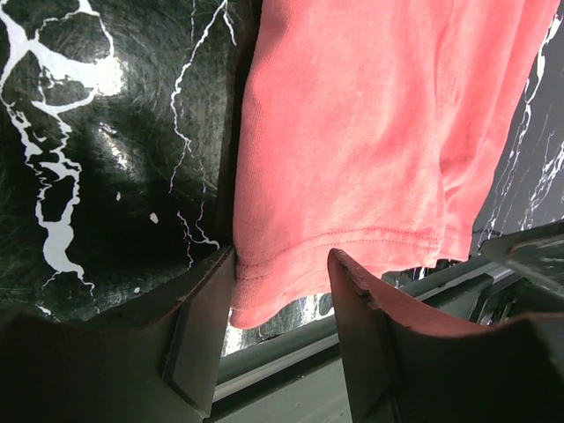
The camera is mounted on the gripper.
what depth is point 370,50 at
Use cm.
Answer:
14.3 centimetres
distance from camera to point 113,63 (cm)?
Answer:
10.1 centimetres
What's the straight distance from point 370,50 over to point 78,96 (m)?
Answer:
0.111 metres
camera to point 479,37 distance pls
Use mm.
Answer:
188 millimetres
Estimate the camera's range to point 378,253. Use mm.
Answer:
186 millimetres
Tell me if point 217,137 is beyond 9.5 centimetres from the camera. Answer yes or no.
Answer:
Yes
